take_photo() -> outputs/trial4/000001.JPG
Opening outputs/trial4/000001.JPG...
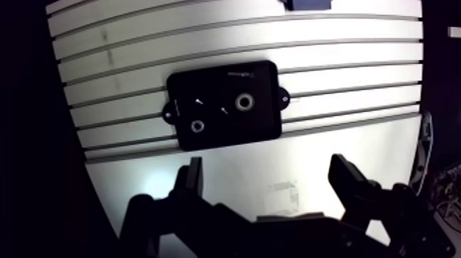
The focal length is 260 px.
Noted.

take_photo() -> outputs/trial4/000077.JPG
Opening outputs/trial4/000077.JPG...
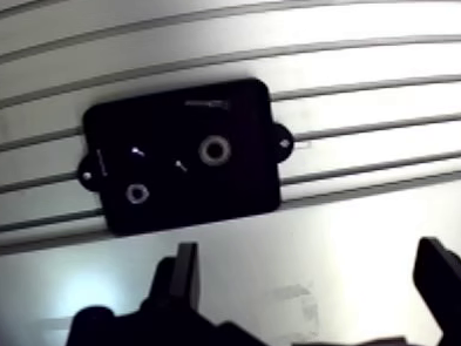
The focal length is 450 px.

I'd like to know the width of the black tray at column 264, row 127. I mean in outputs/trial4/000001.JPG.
15.3 cm
